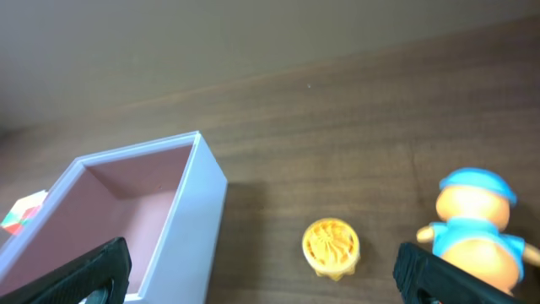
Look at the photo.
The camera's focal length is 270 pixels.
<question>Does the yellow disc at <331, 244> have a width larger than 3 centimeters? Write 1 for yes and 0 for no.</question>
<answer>1</answer>
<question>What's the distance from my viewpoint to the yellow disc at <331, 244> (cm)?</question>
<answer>Approx. 25.0 centimeters.</answer>
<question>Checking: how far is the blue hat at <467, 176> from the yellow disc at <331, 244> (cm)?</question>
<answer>Approx. 13.2 centimeters.</answer>
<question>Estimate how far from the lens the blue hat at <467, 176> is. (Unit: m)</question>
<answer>Approx. 0.234 meters.</answer>
